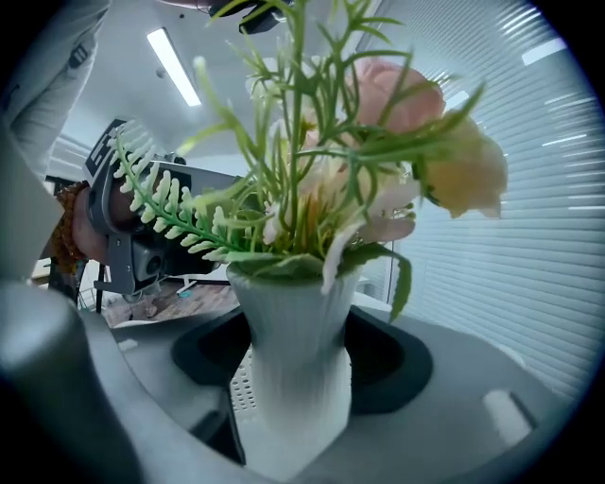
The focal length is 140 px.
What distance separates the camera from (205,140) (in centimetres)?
238.5

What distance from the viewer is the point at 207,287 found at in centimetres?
252.5

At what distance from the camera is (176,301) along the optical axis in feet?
5.926

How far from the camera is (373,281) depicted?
0.747 m

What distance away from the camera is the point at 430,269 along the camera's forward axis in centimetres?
43.1

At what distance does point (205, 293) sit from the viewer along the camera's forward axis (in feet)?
7.464

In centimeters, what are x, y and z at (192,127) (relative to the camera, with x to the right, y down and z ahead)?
(-249.1, -257.4, 228.3)

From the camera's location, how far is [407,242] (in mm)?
543

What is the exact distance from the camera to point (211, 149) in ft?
7.975

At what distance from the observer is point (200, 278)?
2705 millimetres
